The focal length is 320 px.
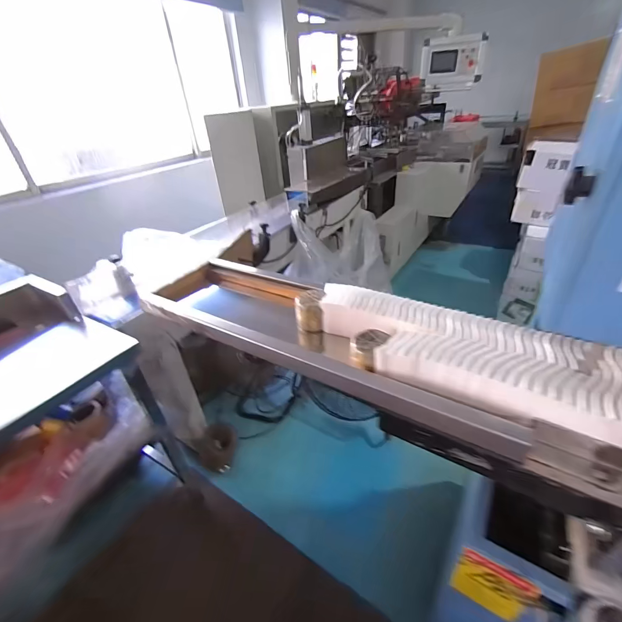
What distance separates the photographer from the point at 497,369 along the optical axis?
0.555m

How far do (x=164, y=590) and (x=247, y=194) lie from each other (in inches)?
81.80

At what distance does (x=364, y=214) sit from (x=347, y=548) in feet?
6.489

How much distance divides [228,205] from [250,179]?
0.235 metres

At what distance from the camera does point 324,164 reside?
219.7 cm

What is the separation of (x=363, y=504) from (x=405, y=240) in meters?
1.947

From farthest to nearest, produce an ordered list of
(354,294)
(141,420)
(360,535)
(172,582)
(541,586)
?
(360,535) > (172,582) > (141,420) > (354,294) > (541,586)

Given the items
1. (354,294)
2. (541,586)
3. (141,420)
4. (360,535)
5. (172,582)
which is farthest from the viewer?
(360,535)

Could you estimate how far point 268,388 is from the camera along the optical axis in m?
1.751

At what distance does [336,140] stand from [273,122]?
1.845ft

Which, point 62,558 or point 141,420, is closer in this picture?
point 141,420

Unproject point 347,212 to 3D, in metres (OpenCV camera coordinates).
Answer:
(0.257, -0.691, 2.257)

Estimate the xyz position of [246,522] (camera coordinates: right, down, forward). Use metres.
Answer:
(-0.279, 0.911, 1.388)

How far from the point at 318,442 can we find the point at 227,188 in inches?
66.03

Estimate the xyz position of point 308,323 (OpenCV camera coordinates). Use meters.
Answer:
(-0.006, 0.032, 0.834)

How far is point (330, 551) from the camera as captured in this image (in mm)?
1532

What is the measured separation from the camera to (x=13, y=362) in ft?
3.659

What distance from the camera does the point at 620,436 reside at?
1.492ft

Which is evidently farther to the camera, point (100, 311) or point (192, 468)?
point (192, 468)

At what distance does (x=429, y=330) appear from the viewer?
2.178ft

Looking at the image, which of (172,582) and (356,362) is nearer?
(356,362)

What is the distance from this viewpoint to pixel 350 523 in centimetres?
158.0

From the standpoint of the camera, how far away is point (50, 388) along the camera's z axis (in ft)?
4.176
